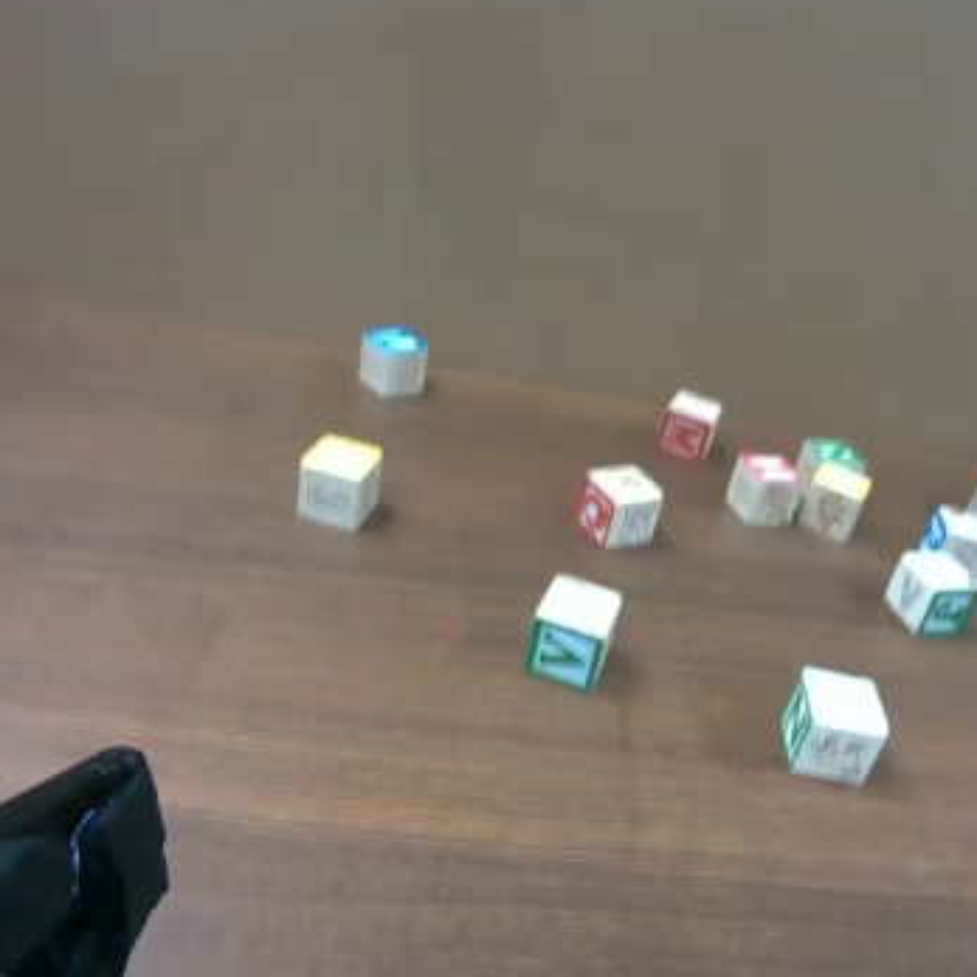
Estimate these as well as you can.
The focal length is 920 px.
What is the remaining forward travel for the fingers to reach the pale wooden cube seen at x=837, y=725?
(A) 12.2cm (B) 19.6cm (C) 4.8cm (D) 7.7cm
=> (B)
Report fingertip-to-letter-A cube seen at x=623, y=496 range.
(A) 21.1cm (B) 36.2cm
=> (B)
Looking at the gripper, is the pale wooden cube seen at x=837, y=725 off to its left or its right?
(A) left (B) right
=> (B)
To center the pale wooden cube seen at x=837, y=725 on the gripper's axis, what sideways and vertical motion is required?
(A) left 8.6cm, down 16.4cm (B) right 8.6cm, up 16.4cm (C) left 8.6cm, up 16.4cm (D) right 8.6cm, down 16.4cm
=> (D)
